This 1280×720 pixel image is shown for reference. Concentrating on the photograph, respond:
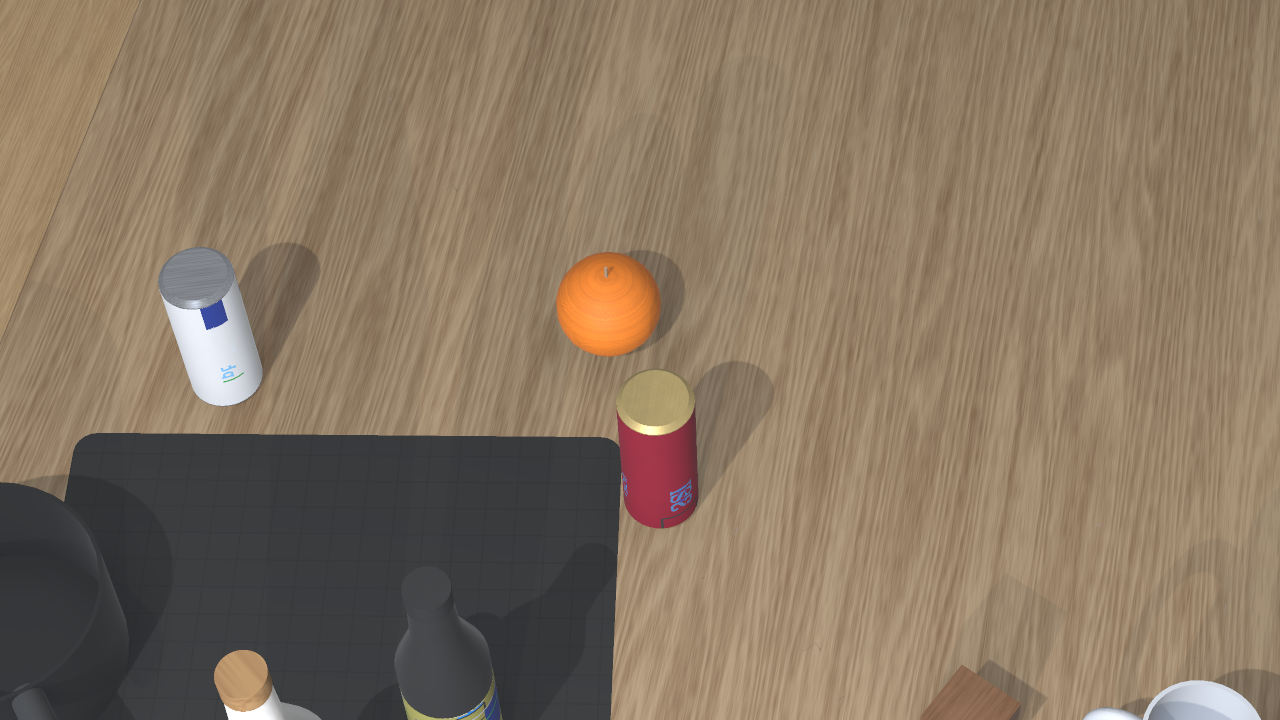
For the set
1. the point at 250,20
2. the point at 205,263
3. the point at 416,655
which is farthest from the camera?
the point at 250,20

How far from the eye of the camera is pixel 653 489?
1756 mm

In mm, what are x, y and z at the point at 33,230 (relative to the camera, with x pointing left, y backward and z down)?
(710, -2986, -152)

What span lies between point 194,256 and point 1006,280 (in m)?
0.601

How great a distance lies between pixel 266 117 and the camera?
2027mm

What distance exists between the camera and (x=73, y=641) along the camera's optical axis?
5.803 ft

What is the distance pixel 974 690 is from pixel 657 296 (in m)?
0.382

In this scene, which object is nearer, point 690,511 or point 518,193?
point 690,511

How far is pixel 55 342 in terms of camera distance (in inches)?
75.37

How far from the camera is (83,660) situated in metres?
1.679

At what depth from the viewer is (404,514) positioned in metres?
1.820

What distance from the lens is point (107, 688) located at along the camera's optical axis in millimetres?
1733

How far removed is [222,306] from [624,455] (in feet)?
0.987

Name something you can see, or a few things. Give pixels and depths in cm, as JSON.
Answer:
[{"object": "can", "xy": [211, 325], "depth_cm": 178.7}]

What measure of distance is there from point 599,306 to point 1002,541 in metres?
0.331

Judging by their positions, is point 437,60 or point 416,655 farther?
point 437,60

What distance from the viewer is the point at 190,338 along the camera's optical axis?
5.907 ft

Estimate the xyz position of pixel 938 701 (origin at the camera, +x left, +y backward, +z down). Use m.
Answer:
(-0.196, -1.672, 0.224)
